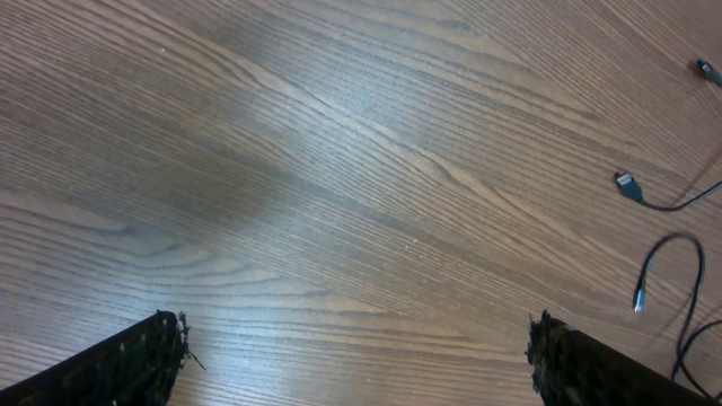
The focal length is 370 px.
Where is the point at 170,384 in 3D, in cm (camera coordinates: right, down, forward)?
(-4.9, 4.6, 9.3)

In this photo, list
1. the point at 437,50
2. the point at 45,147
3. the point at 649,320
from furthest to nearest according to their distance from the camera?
the point at 649,320 → the point at 437,50 → the point at 45,147

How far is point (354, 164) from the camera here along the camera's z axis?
337 mm

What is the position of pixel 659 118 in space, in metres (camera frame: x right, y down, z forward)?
(0.346, -0.099, 0.422)

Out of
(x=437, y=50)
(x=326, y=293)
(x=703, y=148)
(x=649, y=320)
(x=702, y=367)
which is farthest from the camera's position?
(x=702, y=367)

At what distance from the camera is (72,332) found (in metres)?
0.304

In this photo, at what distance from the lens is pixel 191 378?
34.1cm

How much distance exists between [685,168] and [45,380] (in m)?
0.604

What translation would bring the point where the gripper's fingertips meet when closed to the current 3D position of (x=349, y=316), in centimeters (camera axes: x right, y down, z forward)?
(-1.2, 8.0, 27.6)

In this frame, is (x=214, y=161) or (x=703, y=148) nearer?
(x=214, y=161)

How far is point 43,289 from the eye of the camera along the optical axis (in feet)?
0.954

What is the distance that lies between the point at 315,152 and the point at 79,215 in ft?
0.634

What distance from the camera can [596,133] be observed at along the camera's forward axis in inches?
15.86

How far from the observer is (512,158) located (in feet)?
1.250

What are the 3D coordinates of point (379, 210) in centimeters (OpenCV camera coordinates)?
(1.7, 0.6, 35.4)

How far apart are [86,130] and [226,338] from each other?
21.0 cm

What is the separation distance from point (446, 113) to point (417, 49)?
0.211 ft

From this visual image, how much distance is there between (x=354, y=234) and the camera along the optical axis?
0.352 m

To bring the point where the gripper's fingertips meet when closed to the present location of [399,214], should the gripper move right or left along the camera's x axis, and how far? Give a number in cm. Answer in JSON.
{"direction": "right", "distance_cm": 3.8}

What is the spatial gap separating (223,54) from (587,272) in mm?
463

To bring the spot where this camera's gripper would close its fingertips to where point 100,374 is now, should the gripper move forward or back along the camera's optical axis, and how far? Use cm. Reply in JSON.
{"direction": "back", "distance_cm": 2.7}

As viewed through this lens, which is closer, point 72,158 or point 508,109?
point 72,158

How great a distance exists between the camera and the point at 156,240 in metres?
0.305

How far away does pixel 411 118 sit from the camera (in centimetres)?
34.2

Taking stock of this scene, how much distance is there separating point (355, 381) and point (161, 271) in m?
0.226

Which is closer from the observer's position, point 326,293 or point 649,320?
point 326,293

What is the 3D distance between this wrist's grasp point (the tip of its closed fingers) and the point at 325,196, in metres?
0.246
